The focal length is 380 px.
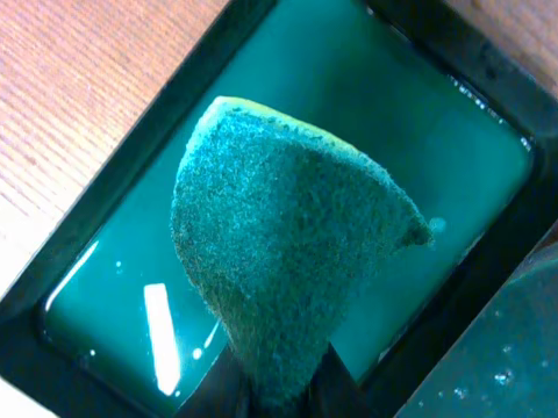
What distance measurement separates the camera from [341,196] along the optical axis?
0.064 meters

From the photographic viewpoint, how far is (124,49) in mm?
212

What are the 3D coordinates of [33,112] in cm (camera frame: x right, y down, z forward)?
(-14.0, -5.5, 21.2)

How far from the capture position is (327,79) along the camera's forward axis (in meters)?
0.215

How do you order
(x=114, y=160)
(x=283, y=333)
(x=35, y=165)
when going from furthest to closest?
(x=35, y=165), (x=114, y=160), (x=283, y=333)

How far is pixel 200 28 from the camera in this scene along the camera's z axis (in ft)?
0.698

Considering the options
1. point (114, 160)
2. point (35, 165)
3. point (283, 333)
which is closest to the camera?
point (283, 333)

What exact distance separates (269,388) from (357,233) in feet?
0.099

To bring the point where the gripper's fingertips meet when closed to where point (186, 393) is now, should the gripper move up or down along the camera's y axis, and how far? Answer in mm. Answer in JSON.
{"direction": "down", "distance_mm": 76}

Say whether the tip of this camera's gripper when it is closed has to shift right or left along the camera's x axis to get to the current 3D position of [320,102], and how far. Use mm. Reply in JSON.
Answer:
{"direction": "right", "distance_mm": 25}

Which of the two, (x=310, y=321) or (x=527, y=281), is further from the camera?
(x=527, y=281)

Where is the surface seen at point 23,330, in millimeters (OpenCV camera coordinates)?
(-143, 68, 209)

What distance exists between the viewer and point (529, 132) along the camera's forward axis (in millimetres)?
212

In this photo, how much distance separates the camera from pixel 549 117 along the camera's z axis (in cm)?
19.3

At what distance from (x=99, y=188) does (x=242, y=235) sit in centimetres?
15.0

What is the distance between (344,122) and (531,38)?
4.81 inches

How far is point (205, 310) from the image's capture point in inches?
8.74

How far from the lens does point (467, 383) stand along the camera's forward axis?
230 mm

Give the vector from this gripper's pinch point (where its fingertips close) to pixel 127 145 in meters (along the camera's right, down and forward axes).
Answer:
(-0.073, -0.065, 0.090)

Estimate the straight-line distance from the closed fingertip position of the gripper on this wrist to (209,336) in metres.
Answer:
0.140

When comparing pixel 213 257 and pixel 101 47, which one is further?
pixel 101 47

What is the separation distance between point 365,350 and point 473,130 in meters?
0.144

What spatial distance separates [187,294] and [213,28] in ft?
0.473

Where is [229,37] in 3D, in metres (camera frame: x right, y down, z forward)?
(-0.027, -0.092, 0.202)

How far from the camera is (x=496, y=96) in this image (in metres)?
0.207

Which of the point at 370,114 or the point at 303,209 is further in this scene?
the point at 370,114

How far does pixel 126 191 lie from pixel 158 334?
3.41 inches
